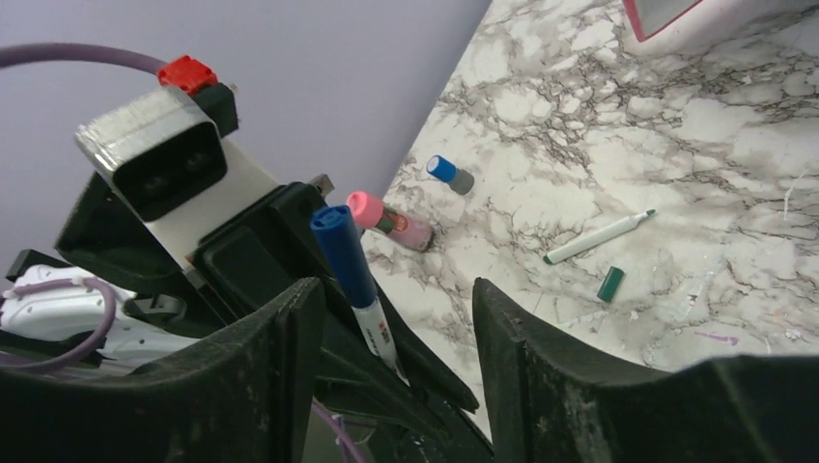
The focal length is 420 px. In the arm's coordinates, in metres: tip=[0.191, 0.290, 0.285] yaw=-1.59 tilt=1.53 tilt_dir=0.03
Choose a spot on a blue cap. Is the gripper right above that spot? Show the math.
Blue cap: at (333, 231)
Going straight down, the gripper lands at: (688, 414)
Error right in the image: about 0.016 m (measured in the arm's xy plane; from this camera angle, the point appears left of the landing spot)
Error up in the image: about -0.004 m
Image right, in the arm's axes = (cos(yaw), sin(yaw)) = (cos(-1.59), sin(-1.59)) = (-0.019, -1.000)
Image up, in the arm's axes = (-sin(yaw), cos(yaw)) = (1.000, -0.019)
Move = error right * image right + error up * image up = 0.016 * (-0.019, -1.000) + (-0.004) * (1.000, -0.019) = (-0.004, -0.016) m
Goal = tip + move = (0.191, 0.290) + (-0.004, -0.016) = (0.187, 0.274) m
Distance to move = sqrt((-0.004)^2 + (-0.016)^2) = 0.016 m
Lined up (within 0.02 m)? 0.016 < 0.02, so yes
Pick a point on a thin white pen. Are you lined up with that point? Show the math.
Thin white pen: at (627, 224)
Going straight down, the gripper lands at: (688, 414)
Error right in the image: about 0.011 m (measured in the arm's xy plane; from this camera angle, the point appears left of the landing spot)
Error up in the image: about 0.159 m
Image right, in the arm's axes = (cos(yaw), sin(yaw)) = (cos(-1.59), sin(-1.59)) = (-0.019, -1.000)
Image up, in the arm's axes = (-sin(yaw), cos(yaw)) = (1.000, -0.019)
Move = error right * image right + error up * image up = 0.011 * (-0.019, -1.000) + 0.159 * (1.000, -0.019) = (0.159, -0.014) m
Goal = tip + move = (0.191, 0.290) + (0.159, -0.014) = (0.350, 0.276) m
Distance to move = sqrt(0.159^2 + (-0.014)^2) = 0.160 m
Lined up (within 0.02 m)? 0.160 >= 0.02, so no
